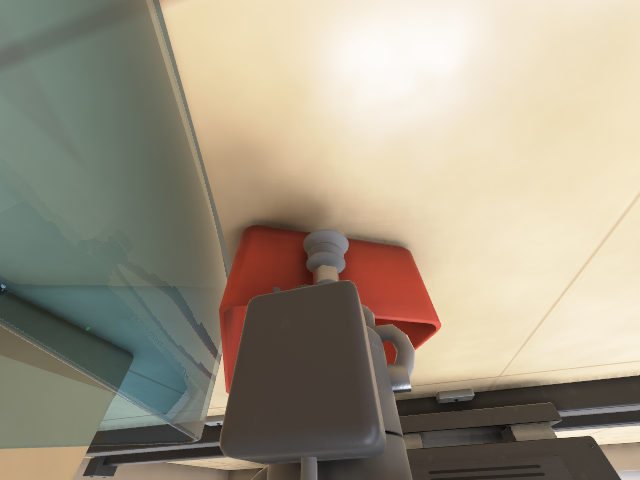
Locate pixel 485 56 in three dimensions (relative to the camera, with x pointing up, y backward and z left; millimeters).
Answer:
(76, -100, -68)

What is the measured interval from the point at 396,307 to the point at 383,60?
11.6cm

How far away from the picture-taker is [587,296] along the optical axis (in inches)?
9.12

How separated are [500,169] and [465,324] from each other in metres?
0.19

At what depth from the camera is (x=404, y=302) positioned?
135mm

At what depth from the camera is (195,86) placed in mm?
104

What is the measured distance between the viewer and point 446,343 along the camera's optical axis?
0.29 meters

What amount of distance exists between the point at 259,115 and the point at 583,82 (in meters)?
0.14

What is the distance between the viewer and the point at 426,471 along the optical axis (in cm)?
36.2

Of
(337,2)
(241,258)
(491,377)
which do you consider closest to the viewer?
(337,2)

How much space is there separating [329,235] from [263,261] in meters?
0.04

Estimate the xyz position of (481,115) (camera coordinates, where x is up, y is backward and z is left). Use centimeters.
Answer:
(5.9, -11.6, -7.7)

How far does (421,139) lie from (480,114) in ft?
0.09

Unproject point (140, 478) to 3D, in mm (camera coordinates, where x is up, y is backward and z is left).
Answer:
(-905, -926, 681)

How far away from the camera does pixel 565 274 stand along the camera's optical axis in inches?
8.12

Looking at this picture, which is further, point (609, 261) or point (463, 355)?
point (463, 355)

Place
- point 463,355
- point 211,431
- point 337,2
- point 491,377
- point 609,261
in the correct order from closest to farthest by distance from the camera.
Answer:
point 337,2, point 609,261, point 463,355, point 491,377, point 211,431

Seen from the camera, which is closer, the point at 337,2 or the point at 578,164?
the point at 337,2

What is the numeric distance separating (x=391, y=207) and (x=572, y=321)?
0.918 feet

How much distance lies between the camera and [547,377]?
0.40 meters

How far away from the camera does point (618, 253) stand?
0.622 feet

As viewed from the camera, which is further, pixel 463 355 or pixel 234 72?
pixel 463 355

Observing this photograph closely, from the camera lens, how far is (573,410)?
39.8 cm
